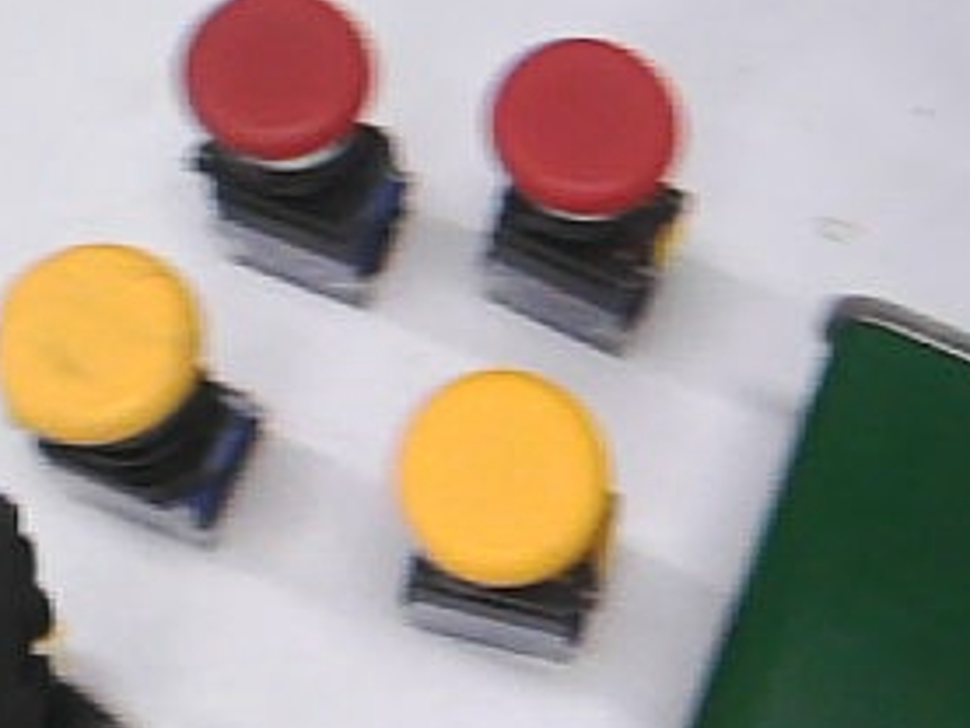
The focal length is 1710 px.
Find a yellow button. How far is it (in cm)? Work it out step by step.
Pixel: (502, 460)
Edge pixels: (502, 372), (502, 586)
Apparent span = 586 − 372 = 214 px
True span ≈ 3.7 cm
Distance = focal length × true span / apparent span = 1710 × 3.7 / 214 = 29.6 cm
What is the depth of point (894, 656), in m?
0.288
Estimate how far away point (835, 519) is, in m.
0.298
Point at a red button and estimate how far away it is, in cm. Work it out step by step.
Pixel: (579, 110)
Edge pixels: (492, 127), (677, 127)
Apparent span = 677 − 492 = 185 px
True span ≈ 3.5 cm
Distance = focal length × true span / apparent span = 1710 × 3.5 / 185 = 32.4 cm
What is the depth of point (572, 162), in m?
0.320
